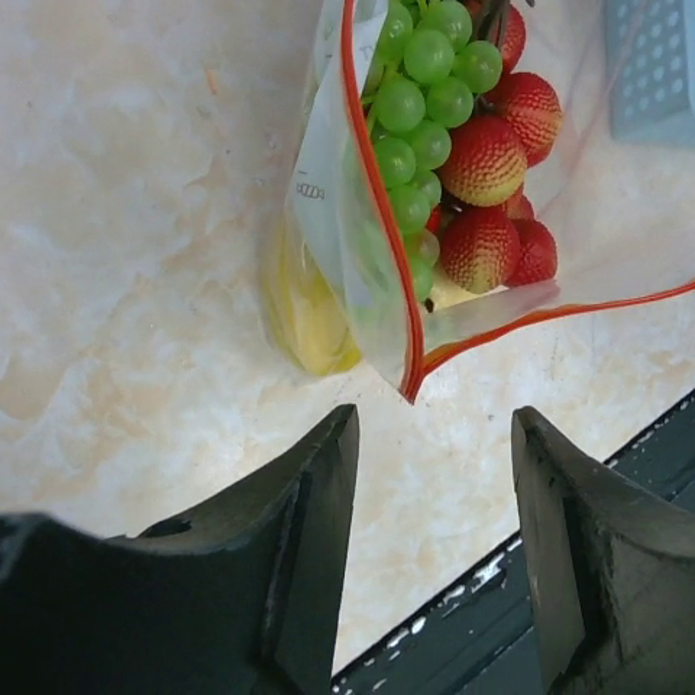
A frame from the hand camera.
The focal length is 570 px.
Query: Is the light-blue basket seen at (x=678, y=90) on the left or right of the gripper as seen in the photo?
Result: right
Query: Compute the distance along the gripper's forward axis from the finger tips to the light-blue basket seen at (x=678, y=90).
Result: around 11.5 in
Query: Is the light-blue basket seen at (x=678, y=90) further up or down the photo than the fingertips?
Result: up
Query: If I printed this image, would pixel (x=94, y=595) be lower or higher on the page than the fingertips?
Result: lower
